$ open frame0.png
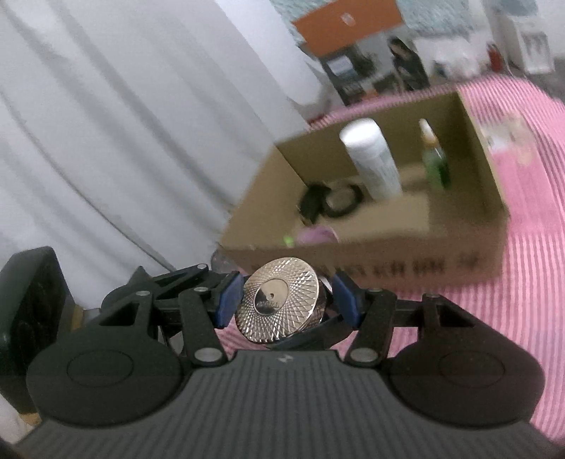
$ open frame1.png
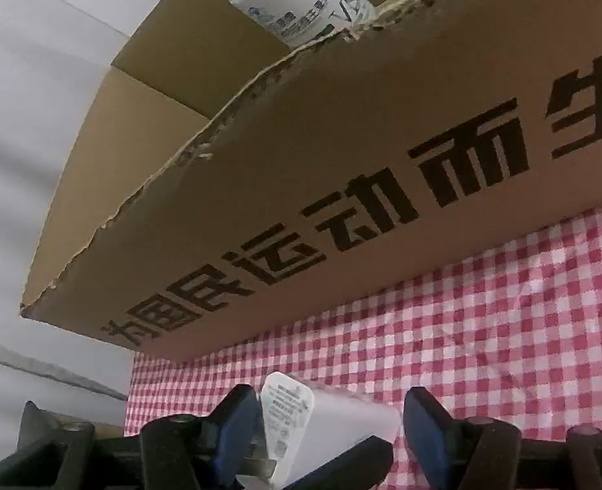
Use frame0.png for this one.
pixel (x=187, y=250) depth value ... 123.4 centimeters
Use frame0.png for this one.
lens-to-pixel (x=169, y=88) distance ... 112.9 centimeters
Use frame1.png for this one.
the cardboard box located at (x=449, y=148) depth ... 11.8 centimeters
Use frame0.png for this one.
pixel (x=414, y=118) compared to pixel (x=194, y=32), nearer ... pixel (x=414, y=118)
